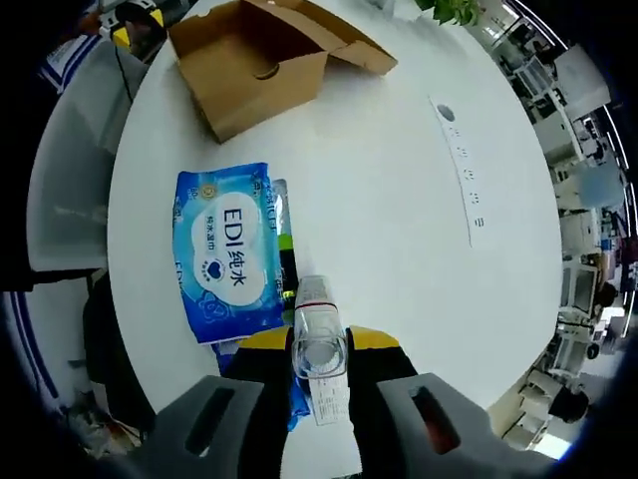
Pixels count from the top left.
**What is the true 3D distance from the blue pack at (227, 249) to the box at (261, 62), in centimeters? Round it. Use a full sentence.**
Measured point to point, the blue pack at (227, 249) and the box at (261, 62) are 31 cm apart.

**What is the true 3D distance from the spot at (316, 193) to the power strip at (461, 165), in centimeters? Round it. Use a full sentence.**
Measured point to point, the spot at (316, 193) and the power strip at (461, 165) are 26 cm apart.

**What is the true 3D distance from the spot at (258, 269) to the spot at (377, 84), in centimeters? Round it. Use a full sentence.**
Measured point to point, the spot at (258, 269) and the spot at (377, 84) are 34 cm apart.

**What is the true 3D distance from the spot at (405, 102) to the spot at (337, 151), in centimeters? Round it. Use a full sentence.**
Measured point to point, the spot at (405, 102) and the spot at (337, 151) are 17 cm apart.

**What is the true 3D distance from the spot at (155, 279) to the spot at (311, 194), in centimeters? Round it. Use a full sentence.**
Measured point to point, the spot at (155, 279) and the spot at (311, 194) are 23 cm apart.

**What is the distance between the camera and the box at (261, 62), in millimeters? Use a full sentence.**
Relative to the camera, the box at (261, 62) sits at a depth of 252 mm.

